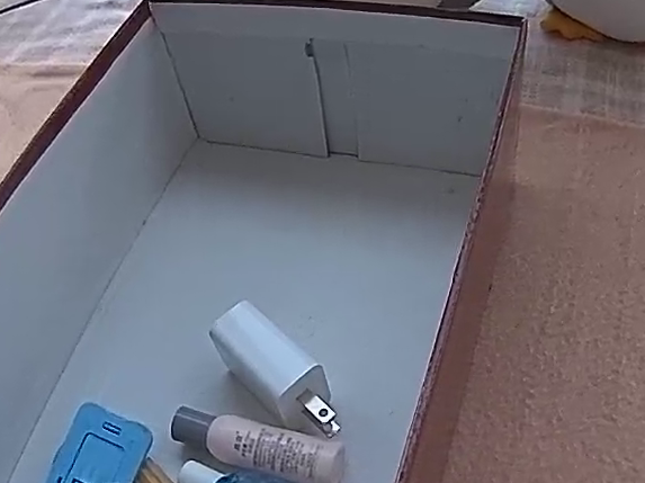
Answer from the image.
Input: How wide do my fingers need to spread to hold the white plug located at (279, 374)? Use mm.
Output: 26 mm
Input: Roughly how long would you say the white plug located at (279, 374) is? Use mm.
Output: 67 mm
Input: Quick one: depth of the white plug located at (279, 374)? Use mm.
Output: 267 mm
